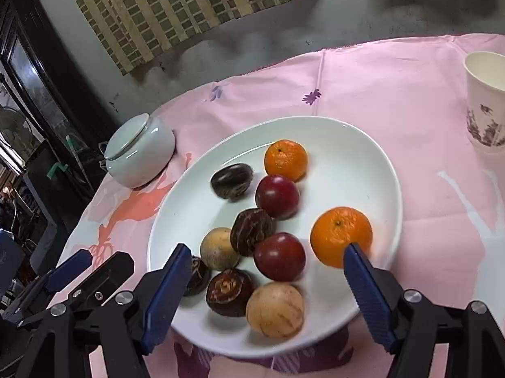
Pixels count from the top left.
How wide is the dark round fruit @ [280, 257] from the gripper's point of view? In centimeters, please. 3.7
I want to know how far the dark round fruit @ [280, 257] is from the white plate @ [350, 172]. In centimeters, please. 11.1
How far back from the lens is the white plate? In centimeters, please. 23.3
